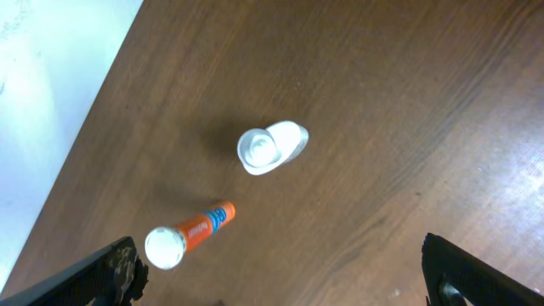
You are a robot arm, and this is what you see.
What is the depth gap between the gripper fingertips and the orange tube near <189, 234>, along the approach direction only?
122 millimeters ahead.
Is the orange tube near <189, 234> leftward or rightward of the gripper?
For the orange tube near <189, 234>, it's left.
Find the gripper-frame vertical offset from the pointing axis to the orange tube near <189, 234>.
Shift 99 millimeters down.
